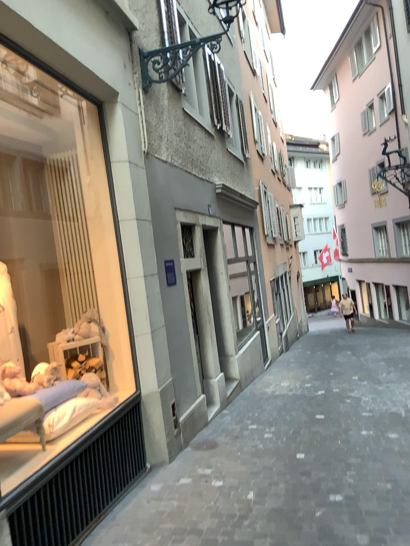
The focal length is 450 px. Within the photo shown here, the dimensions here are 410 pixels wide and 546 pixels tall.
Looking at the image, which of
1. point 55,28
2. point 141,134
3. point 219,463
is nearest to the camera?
point 55,28

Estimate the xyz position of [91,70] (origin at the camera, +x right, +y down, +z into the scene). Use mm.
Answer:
(-918, -1620, 3652)

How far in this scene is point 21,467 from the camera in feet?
8.20

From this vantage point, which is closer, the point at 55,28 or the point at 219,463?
the point at 55,28

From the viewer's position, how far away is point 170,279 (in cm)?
486

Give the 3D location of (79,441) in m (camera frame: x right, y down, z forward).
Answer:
(-0.85, 1.14, 3.04)

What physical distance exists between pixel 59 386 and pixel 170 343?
5.43 feet

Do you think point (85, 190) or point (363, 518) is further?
point (85, 190)

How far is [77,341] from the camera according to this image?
398cm

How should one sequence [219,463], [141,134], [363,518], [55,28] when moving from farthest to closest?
[141,134] > [219,463] > [55,28] > [363,518]

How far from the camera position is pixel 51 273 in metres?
4.65

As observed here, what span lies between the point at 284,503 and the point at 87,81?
3536mm

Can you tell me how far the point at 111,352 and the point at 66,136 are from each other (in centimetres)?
215

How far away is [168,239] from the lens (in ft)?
15.8

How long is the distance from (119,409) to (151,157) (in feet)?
8.30

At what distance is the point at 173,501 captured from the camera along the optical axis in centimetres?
334

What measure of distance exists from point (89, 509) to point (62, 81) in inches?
125

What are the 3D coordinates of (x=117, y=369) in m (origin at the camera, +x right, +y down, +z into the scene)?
(-0.81, 0.89, 4.16)

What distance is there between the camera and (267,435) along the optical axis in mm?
4629

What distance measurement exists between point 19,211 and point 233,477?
305 centimetres

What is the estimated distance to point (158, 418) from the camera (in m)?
4.20

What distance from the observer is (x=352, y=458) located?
3.87 meters

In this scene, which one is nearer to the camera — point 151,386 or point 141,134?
point 151,386
